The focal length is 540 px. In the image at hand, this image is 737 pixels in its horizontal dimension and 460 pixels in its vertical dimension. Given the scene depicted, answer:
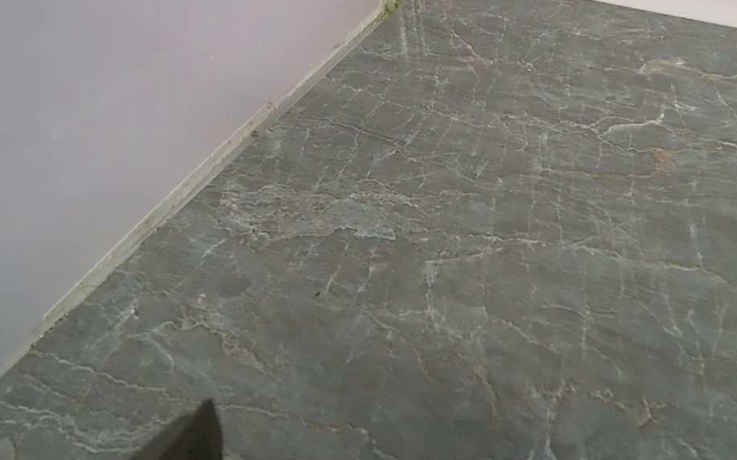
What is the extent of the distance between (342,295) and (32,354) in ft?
0.416

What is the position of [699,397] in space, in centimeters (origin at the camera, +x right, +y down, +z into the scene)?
(12.4, 5.9, 19.4)

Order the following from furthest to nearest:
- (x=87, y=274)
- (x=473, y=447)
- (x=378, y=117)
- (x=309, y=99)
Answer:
1. (x=309, y=99)
2. (x=378, y=117)
3. (x=87, y=274)
4. (x=473, y=447)

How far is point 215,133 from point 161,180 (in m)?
0.040

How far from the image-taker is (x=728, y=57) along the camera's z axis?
313 millimetres

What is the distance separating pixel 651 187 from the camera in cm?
25.8

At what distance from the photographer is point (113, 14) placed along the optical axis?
0.274 metres

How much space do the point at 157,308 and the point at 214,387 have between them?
51 mm

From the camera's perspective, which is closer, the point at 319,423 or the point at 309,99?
the point at 319,423

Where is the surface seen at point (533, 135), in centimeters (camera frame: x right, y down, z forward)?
(9.6, -5.1, 29.6)

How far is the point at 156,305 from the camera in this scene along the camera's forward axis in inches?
10.52

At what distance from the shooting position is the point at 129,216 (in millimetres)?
307

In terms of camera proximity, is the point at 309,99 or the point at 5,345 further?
the point at 309,99

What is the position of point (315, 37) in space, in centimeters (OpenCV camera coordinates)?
(-3.6, -13.2, 38.9)

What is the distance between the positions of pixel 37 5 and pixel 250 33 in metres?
0.119

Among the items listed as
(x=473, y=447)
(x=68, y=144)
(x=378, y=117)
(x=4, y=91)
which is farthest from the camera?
(x=378, y=117)

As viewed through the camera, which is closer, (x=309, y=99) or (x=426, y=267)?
(x=426, y=267)

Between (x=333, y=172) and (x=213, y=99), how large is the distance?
0.285ft

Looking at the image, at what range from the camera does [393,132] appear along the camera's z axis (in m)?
0.316

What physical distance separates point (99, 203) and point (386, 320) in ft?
0.506

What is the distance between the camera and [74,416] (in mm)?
240

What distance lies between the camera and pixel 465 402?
0.212 metres

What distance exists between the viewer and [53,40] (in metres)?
0.256
